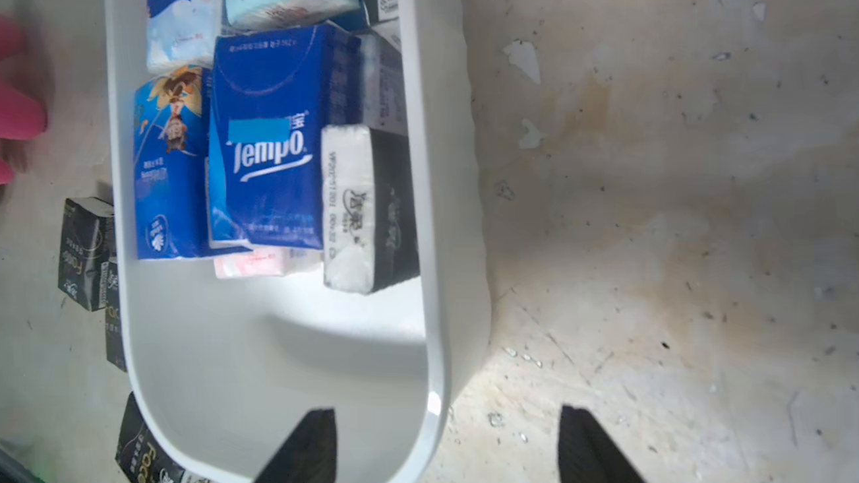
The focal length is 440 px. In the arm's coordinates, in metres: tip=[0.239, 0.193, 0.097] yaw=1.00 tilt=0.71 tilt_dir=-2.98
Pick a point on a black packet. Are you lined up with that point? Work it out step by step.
Black packet: at (86, 247)
Where the gripper would land if lowered straight down: (543, 333)
Error right in the picture ≈ -0.296 m
Error up in the picture ≈ 0.018 m
Picture right, in the arm's axes = (cos(yaw), sin(yaw)) = (cos(1.00), sin(1.00)) = (0.540, 0.841)
Picture up, in the arm's axes = (-sin(yaw), cos(yaw)) = (-0.841, 0.540)
Move = error right × picture right + error up × picture up = -0.296 × (0.540, 0.841) + 0.018 × (-0.841, 0.540) = (-0.175, -0.239) m
New position = tip + move = (0.239, 0.193) + (-0.175, -0.239) = (0.064, -0.046) m
Distance to move = √((-0.175)² + (-0.239)²) = 0.296 m
Lined up (within 0.02 m)? 0.296 ≥ 0.02, so no
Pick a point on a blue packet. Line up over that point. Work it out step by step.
Blue packet: at (169, 123)
Where the gripper would land if lowered straight down: (543, 333)
Error right in the picture ≈ -0.132 m
Error up in the picture ≈ 0.077 m
Picture right, in the arm's axes = (cos(yaw), sin(yaw)) = (cos(1.00), sin(1.00)) = (0.540, 0.841)
Picture up, in the arm's axes = (-sin(yaw), cos(yaw)) = (-0.841, 0.540)
Move = error right × picture right + error up × picture up = -0.132 × (0.540, 0.841) + 0.077 × (-0.841, 0.540) = (-0.136, -0.069) m
New position = tip + move = (0.239, 0.193) + (-0.136, -0.069) = (0.103, 0.124) m
Distance to move = √((-0.136)² + (-0.069)²) = 0.153 m
Lined up before moving (within 0.02 m)? 0.153 ≥ 0.02, so no
